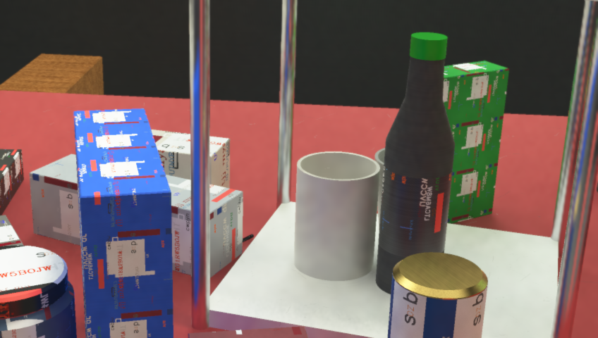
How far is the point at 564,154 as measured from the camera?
916 millimetres

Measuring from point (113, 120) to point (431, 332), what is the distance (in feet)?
0.907

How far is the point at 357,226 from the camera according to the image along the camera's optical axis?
831mm

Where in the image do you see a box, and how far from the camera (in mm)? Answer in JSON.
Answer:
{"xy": [123, 226], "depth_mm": 555}

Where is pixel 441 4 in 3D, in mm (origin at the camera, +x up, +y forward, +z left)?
(616, 3432, -531)

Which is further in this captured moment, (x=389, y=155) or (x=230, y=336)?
(x=389, y=155)

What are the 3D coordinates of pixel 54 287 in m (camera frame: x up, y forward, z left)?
(-0.076, 0.589, 0.157)

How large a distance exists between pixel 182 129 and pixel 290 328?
2.074ft

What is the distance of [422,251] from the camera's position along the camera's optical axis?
80.3 cm

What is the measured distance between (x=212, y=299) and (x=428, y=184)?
213 mm

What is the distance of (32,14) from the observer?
11.465 feet

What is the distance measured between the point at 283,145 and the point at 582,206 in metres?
0.398

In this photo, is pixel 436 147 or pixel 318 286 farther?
pixel 318 286

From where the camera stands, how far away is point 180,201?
0.877 m

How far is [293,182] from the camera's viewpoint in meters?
1.120

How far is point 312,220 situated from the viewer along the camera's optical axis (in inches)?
32.76

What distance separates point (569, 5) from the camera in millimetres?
3418

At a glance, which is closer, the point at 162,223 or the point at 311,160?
the point at 162,223
